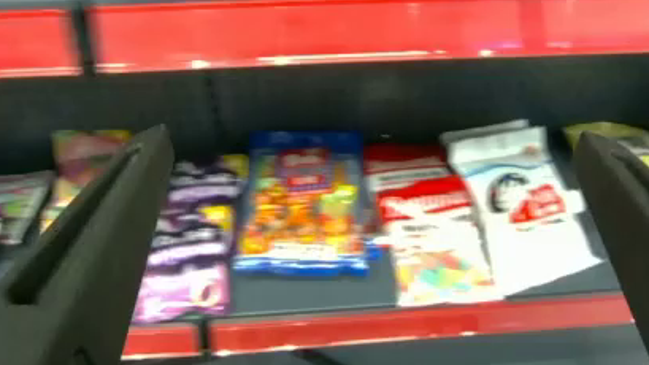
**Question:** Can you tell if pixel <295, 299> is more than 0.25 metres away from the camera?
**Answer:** Yes

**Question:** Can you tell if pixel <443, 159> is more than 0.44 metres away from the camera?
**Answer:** Yes

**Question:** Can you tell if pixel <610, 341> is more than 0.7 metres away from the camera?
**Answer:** Yes

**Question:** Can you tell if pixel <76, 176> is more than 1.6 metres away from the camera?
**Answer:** No

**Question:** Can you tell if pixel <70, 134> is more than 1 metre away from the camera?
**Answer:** No

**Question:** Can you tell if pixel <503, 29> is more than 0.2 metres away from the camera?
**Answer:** Yes

